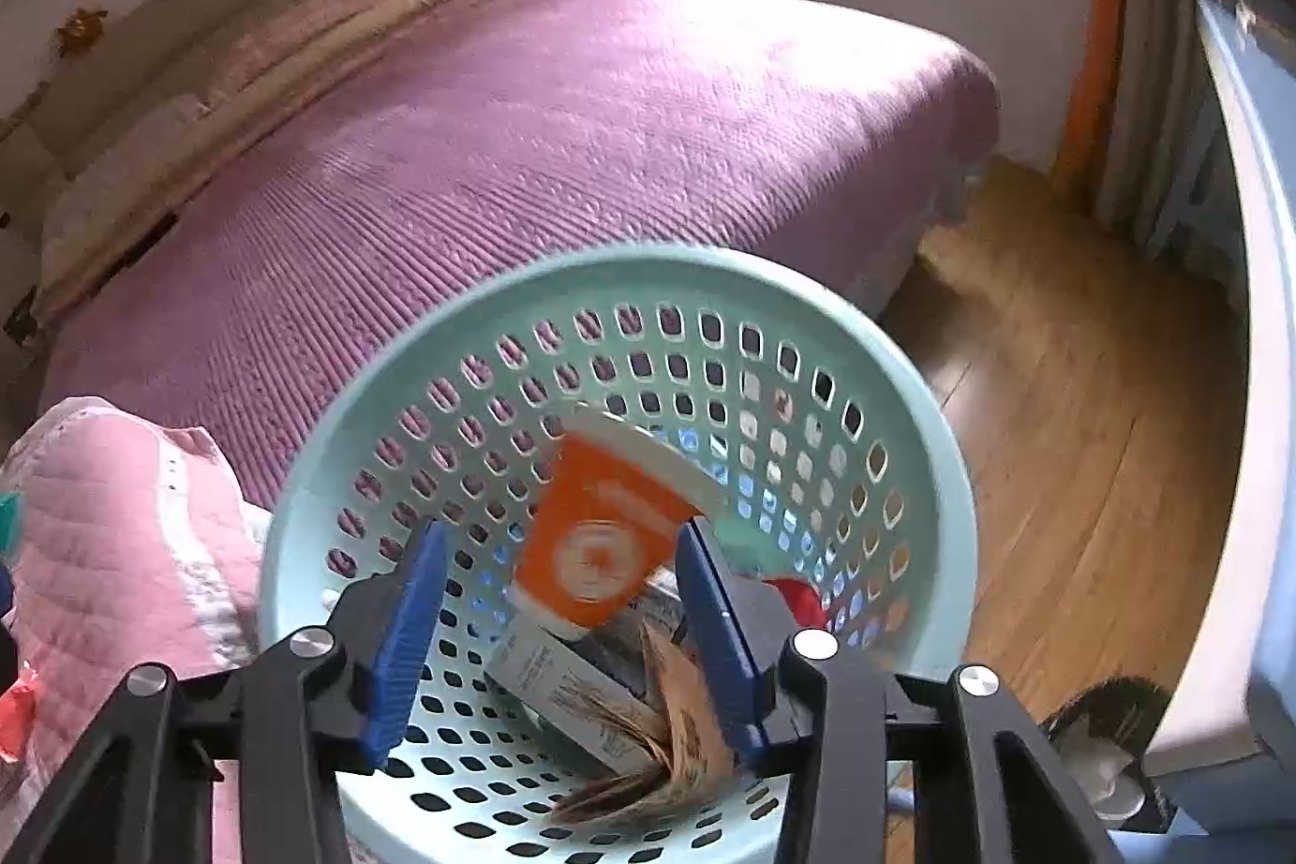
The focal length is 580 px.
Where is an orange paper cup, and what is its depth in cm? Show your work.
Location: (617, 502)
Edge pixels: (529, 617), (658, 440)
Size in the image = sqrt((658 - 529)^2 + (617 - 440)^2) = 219 px
True size ≈ 11.3 cm
Depth = focal length * true size / size in the image = 580 * 11.3 / 219 = 29.9 cm
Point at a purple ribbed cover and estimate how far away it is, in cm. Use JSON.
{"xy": [518, 126], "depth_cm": 76.3}
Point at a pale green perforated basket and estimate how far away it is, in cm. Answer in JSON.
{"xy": [737, 358], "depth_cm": 26.3}
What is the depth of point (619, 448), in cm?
28.4
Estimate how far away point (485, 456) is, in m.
0.307
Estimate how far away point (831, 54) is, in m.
0.676
